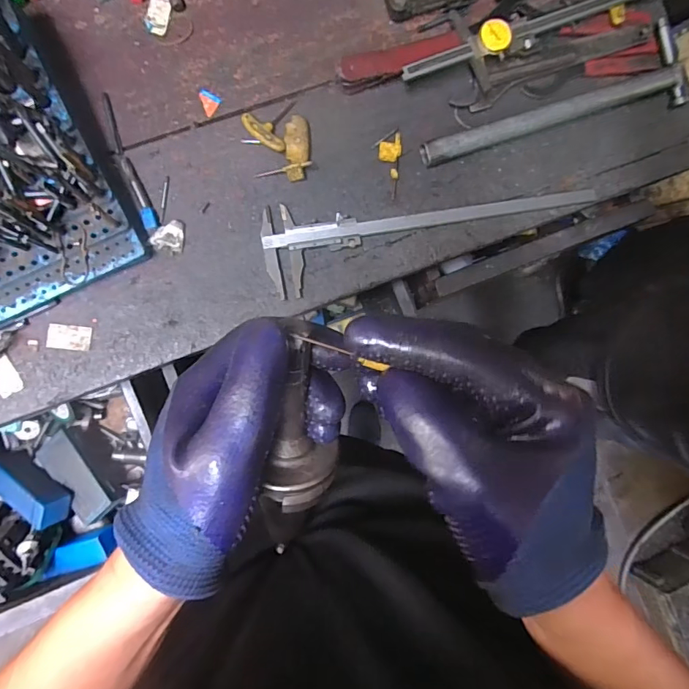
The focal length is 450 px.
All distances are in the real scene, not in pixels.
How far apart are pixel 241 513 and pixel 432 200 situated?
0.44 meters

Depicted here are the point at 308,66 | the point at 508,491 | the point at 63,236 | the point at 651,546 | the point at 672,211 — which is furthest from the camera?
the point at 651,546

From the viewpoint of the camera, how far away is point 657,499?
1.33 m

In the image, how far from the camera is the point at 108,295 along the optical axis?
0.49 meters

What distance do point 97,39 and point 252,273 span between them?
0.31 m

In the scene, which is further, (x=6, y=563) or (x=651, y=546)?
(x=651, y=546)

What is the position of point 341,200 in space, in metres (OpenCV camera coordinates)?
(-0.004, -0.168, 0.524)

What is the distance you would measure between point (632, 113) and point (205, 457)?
64.5 cm

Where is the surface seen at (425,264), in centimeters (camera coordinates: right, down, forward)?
(9.5, -9.4, 52.6)

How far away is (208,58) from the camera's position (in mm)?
510

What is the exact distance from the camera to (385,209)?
1.724 ft

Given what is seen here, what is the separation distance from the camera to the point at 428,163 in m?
0.53

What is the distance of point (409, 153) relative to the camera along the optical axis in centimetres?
53.1

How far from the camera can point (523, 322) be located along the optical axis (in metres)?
1.32

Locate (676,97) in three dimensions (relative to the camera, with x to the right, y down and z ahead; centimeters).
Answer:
(40.3, -29.9, 54.5)

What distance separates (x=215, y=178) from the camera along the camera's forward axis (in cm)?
50.7

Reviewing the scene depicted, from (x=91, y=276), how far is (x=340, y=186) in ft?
0.95

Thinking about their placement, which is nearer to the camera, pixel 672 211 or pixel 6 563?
pixel 6 563

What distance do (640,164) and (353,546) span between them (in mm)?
576

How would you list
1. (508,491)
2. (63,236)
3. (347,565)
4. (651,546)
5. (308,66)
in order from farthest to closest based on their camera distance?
(651,546), (308,66), (63,236), (347,565), (508,491)

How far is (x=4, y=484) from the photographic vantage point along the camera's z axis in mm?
557

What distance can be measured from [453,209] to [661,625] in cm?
137.0

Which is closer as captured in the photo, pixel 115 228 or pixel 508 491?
pixel 508 491
